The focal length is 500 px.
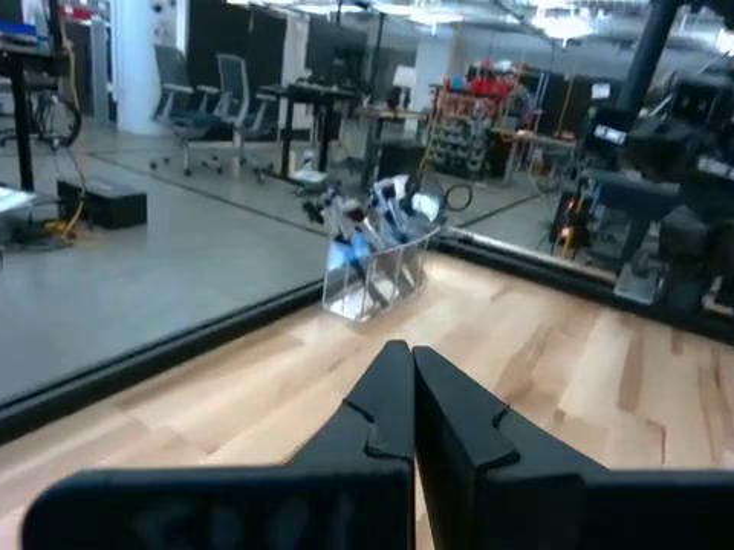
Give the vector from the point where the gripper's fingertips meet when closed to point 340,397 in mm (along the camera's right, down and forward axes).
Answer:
(-29, 62, 218)

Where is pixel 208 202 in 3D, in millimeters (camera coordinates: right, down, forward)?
(-917, -421, 2877)

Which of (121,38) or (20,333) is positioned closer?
(20,333)

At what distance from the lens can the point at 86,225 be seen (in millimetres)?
2435

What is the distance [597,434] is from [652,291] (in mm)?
275

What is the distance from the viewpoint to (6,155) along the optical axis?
3.08 m

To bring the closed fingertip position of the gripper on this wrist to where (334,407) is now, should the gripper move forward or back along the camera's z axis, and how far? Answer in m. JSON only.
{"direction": "forward", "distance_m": 0.210}

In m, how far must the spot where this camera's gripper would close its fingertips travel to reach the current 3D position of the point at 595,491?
0.07

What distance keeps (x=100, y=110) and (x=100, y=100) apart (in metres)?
0.09

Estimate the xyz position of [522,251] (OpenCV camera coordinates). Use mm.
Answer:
(185, -28, 589)

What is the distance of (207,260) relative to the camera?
2.25 metres

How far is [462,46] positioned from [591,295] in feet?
11.57

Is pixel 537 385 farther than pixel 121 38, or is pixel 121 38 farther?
pixel 121 38

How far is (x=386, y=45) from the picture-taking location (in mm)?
3636

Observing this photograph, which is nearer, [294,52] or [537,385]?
[537,385]

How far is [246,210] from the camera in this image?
2.82 meters

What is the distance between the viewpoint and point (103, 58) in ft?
13.25

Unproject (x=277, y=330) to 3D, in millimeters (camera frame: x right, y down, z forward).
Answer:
(-70, 43, 387)

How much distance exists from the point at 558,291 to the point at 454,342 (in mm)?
170

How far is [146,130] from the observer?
4176 millimetres

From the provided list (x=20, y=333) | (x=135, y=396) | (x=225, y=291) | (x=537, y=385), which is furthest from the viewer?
(x=225, y=291)

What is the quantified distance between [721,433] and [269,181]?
3.20 meters

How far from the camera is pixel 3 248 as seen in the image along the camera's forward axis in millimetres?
2140

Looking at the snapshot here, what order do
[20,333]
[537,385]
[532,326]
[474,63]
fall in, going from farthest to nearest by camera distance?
[474,63] → [20,333] → [532,326] → [537,385]

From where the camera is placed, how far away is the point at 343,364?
36.0 cm

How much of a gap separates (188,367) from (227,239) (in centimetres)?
221.6

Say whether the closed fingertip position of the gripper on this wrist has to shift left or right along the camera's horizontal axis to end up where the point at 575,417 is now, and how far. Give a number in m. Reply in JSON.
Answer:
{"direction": "right", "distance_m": 0.132}
